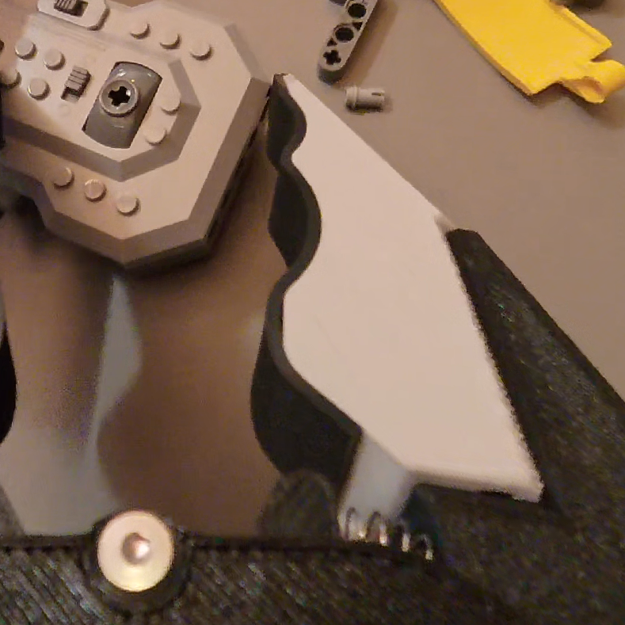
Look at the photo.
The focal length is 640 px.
Question: Let me know the depth of the spot at pixel <332, 344>.
(A) 13.0 cm (B) 8.1 cm
Answer: (B)

Question: Is the camera more than 20 cm away from the grey studded remote controller near <69, 95>?
(A) No (B) Yes
Answer: (A)

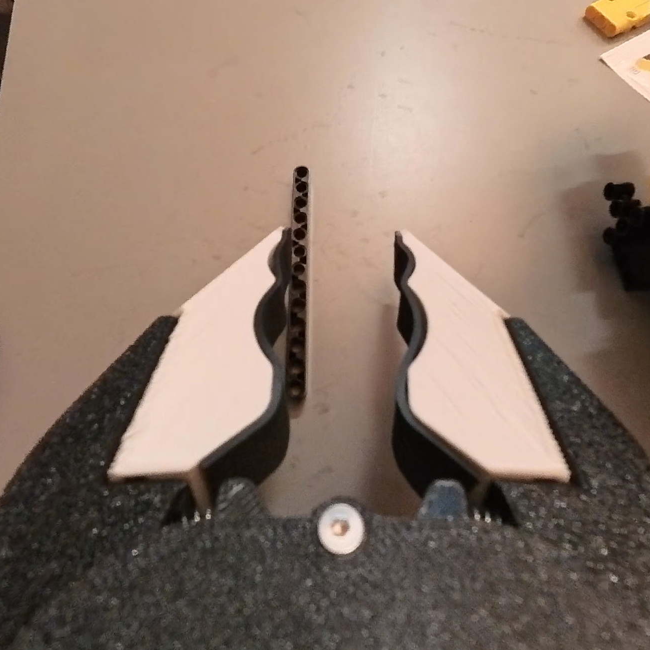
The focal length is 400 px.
Question: Let me know the depth of the table near <181, 52>.
(A) 32.9 cm (B) 13.7 cm (C) 50.8 cm (D) 21.2 cm
Answer: (D)

Question: Is the camera more than 13 cm away from the spot at pixel <176, 12>?
(A) Yes (B) No
Answer: (A)

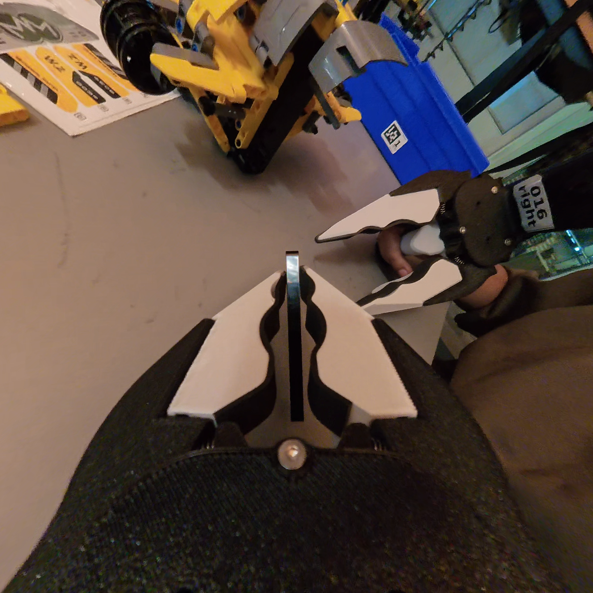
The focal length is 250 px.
Question: Let me know the depth of the yellow model near <244, 80>.
(A) 31.0 cm (B) 14.1 cm
Answer: (B)

Question: Is the camera more than 20 cm away from the desk near <96, 256>?
(A) Yes (B) No
Answer: (B)

